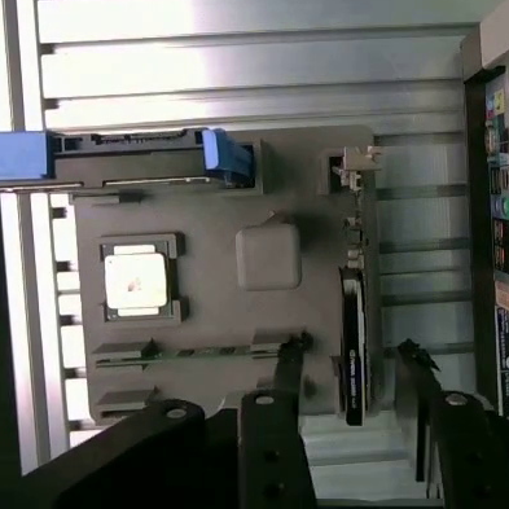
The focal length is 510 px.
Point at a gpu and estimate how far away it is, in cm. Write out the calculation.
Pixel: (354, 303)
Opposite edges: (352, 268), (352, 425)
Apparent size = 425 - 268 = 157 px
Physical size ≈ 9.6 cm
Depth = focal length * physical size / apparent size = 510 * 9.6 / 157 = 31.2 cm
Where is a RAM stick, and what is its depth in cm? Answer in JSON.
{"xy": [200, 350], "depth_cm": 36.9}
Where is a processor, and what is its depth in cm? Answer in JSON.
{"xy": [136, 279], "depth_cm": 35.7}
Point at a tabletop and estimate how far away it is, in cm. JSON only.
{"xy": [240, 16], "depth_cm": 37.8}
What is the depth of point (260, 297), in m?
0.378
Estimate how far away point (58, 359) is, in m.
0.380
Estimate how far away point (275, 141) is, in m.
0.375
